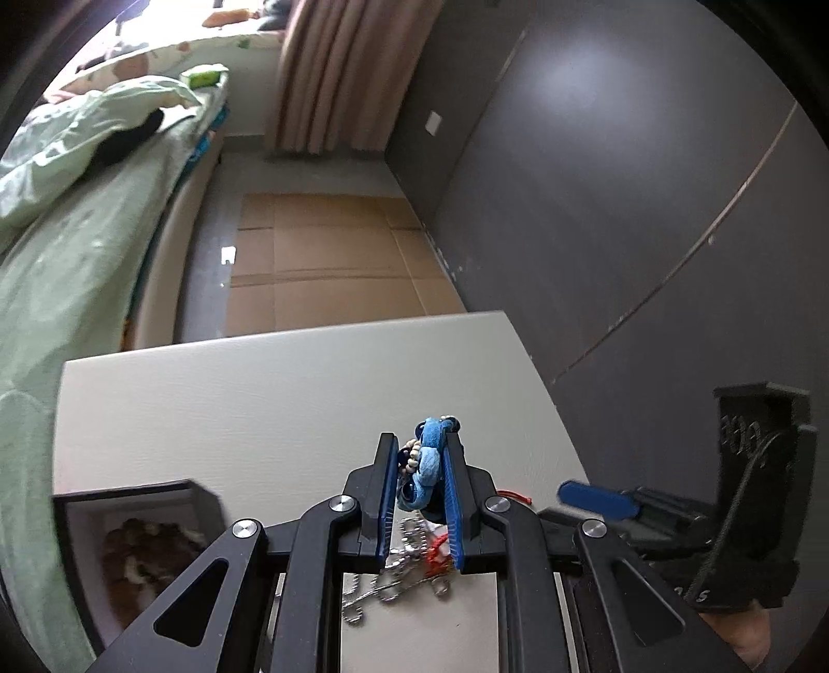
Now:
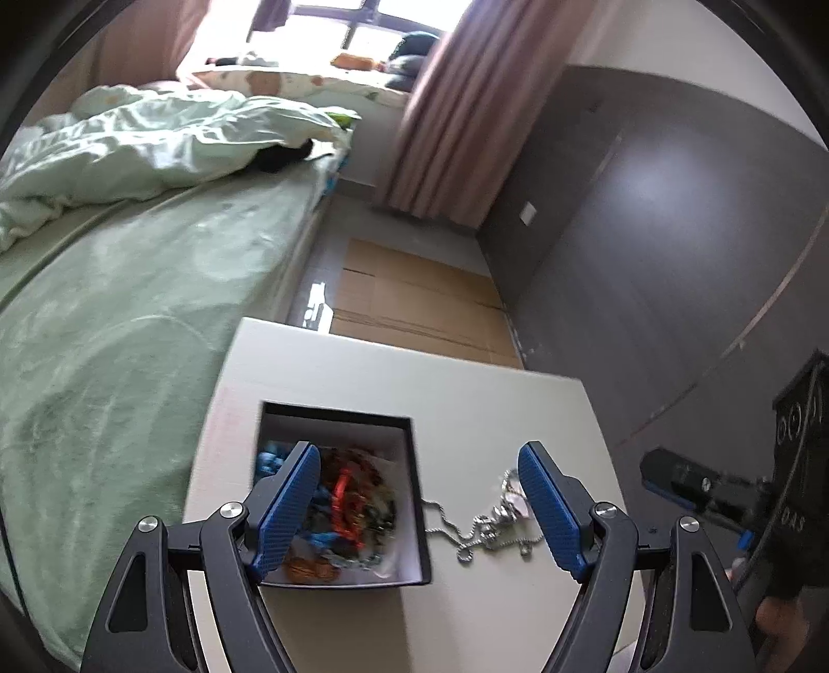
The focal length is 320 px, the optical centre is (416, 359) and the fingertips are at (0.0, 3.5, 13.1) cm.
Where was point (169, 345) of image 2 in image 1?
[18, 424]
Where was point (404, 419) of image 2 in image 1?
[185, 482]
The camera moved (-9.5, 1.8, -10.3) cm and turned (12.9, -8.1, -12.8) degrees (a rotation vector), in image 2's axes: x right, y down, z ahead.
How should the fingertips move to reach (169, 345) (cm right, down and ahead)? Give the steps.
Match in image 1: (18, 424)
Lens distortion: too large to triangulate
Estimated depth ≈ 23.3 cm
Right of the camera ≈ -23.2 cm
Down from the camera ≈ -1.4 cm
Offset = (right, down, depth) - fingertips = (-23.2, -1.4, 23.3) - (0.0, 3.5, 13.1) = (-23.2, -4.9, 10.2) cm
Is that point where the fingertips would close? no
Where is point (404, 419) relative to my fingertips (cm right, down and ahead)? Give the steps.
Match in image 1: (185, 482)
Lens distortion: too large to triangulate
Estimated depth ≈ 21.4 cm
Right of the camera = (x - centre x) × depth / focal length = (404 - 416) × 21.4 / 320 = -0.8 cm
Down from the camera = (y - centre y) × depth / focal length = (419 - 359) × 21.4 / 320 = 4.0 cm
Offset = (right, down, depth) - fingertips = (-0.8, 4.0, 21.4) - (0.0, 3.5, 13.1) = (-0.8, 0.5, 8.3) cm
Is that point where the fingertips would close? no
